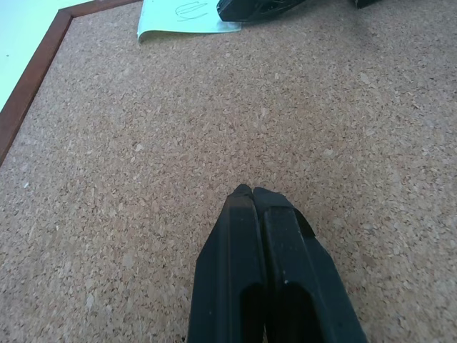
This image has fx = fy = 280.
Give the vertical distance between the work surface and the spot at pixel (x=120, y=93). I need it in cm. It's 0.0 centimetres up.
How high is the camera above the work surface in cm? The camera is at 9.7 centimetres.
